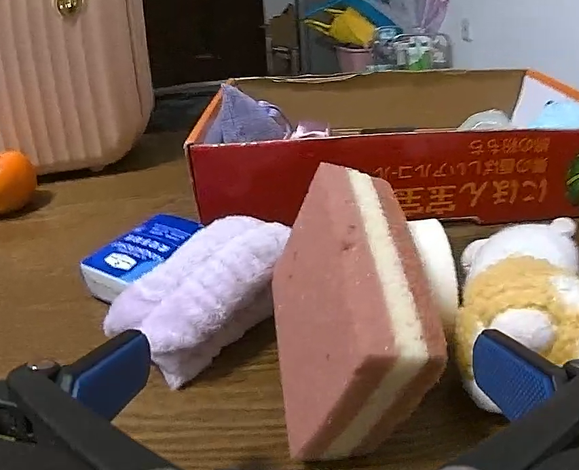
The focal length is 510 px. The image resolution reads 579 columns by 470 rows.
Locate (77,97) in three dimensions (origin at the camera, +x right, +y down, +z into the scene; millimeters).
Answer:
(-206, -130, 447)

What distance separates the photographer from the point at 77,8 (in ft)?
1.336

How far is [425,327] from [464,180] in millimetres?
196

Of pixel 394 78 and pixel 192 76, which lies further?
pixel 192 76

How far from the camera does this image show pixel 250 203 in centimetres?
33.2

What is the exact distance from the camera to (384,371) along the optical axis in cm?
14.3

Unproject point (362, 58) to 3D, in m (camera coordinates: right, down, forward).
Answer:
(0.368, -0.894, 2.452)

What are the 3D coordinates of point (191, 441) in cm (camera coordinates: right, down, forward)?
(-4.2, 8.7, 19.9)

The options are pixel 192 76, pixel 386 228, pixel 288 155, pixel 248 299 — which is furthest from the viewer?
pixel 192 76

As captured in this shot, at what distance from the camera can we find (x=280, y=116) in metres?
0.455

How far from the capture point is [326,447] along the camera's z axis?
169mm

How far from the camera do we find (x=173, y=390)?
22.7 centimetres

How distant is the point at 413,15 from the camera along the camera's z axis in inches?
92.56

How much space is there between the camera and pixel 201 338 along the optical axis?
0.222m

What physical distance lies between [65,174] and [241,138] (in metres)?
0.258

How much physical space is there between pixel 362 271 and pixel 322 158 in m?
0.161

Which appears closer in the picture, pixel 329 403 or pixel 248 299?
pixel 329 403

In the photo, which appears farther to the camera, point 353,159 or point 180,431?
point 353,159

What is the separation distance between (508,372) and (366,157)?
8.49 inches

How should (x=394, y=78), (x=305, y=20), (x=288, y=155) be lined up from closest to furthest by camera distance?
(x=288, y=155)
(x=394, y=78)
(x=305, y=20)

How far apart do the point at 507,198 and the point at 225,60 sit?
465.7 cm

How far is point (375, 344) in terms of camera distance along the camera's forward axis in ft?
0.470

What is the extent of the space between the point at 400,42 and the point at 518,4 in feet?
2.049
